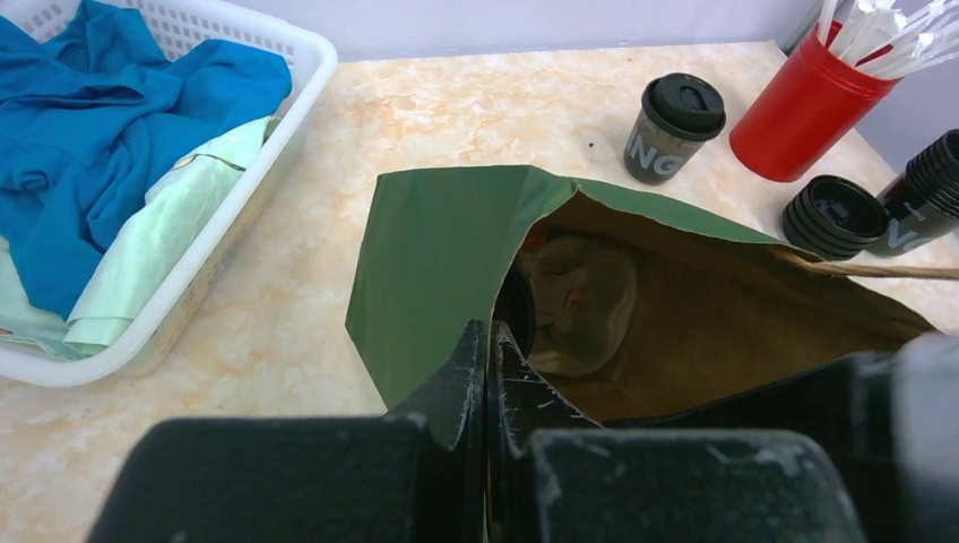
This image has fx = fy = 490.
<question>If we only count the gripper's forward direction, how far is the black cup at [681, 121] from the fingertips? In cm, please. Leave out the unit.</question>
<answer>34.3</answer>
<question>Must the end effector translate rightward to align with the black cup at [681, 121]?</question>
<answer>yes</answer>
